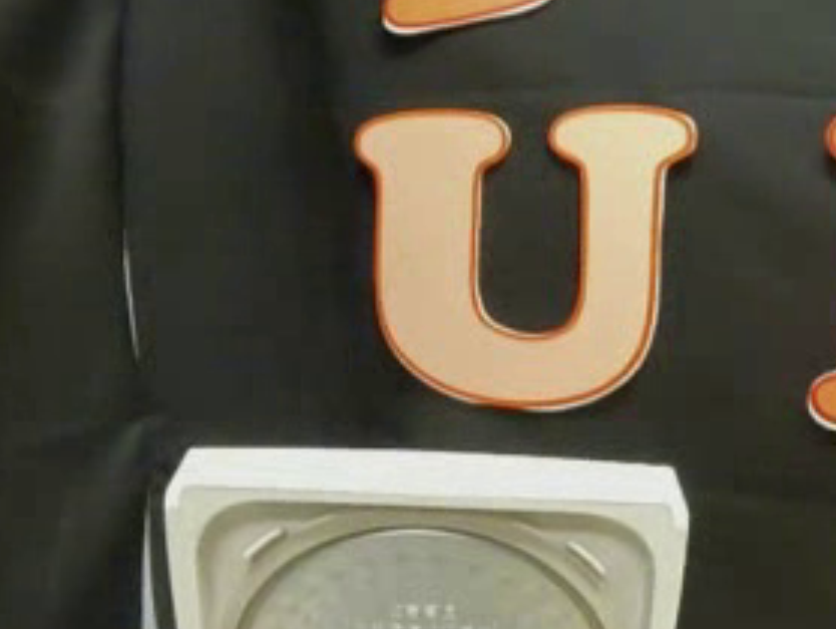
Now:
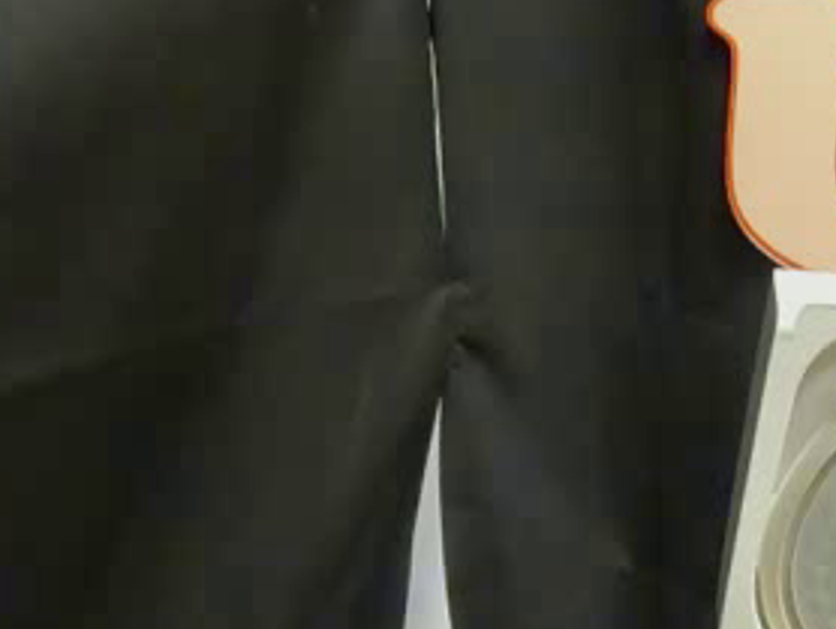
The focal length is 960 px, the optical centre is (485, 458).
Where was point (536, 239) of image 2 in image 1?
[217, 365]
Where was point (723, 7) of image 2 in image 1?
[368, 136]
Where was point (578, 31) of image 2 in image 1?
[246, 164]
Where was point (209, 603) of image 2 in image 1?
out of view
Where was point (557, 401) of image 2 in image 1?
hidden
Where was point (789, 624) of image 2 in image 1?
out of view
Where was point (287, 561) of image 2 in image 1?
out of view
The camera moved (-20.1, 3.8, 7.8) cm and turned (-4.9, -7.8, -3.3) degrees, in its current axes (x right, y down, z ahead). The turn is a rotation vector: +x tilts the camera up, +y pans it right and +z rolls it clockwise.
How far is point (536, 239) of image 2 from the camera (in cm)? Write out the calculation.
Same point in image 1: (217, 365)
Lens distortion: too large to triangulate
Depth ≈ 97.8 cm
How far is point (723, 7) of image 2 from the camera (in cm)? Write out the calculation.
Same point in image 1: (368, 136)
Lens distortion: too large to triangulate
Depth ≈ 81.8 cm
